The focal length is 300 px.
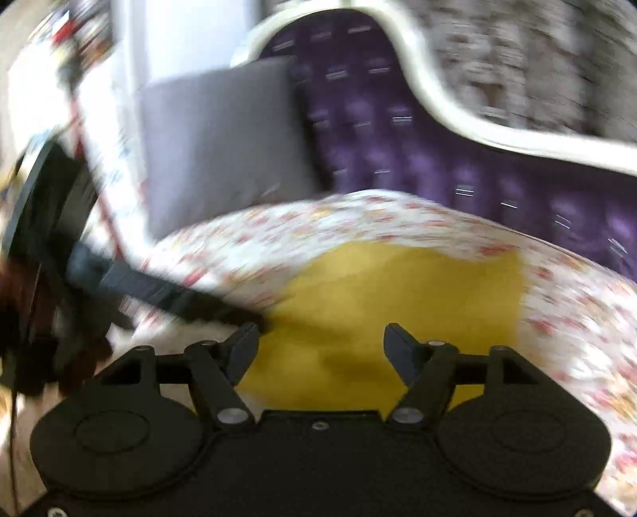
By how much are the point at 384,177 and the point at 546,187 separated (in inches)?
13.52

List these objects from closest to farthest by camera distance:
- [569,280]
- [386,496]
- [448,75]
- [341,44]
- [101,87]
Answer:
[386,496] < [569,280] < [448,75] < [341,44] < [101,87]

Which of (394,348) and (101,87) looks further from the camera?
(101,87)

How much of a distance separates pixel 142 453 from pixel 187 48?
998 millimetres

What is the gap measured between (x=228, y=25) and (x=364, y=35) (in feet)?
1.517

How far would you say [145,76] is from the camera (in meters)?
0.683

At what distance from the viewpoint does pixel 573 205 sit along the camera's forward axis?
29.8cm

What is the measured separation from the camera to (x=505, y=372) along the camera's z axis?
7.3 cm

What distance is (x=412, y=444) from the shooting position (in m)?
0.046

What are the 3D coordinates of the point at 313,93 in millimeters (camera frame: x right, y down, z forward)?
(-19, -396, 624)

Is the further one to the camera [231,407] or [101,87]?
[101,87]

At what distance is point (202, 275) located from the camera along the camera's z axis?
1.214ft

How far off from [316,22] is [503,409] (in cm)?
81.3

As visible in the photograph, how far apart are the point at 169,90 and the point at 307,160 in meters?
0.353

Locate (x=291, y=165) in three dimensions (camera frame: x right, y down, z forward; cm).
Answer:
(-6.2, -19.5, 58.3)

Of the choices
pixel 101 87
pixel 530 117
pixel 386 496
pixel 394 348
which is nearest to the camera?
pixel 386 496

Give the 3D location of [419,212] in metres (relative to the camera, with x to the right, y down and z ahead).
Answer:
(0.162, -0.080, 0.469)

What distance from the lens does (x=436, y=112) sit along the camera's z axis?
499 mm

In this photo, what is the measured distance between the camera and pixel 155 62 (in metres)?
0.660

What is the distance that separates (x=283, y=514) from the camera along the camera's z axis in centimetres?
3.2

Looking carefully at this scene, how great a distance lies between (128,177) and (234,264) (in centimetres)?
87.3

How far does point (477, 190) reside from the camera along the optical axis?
17.77 inches
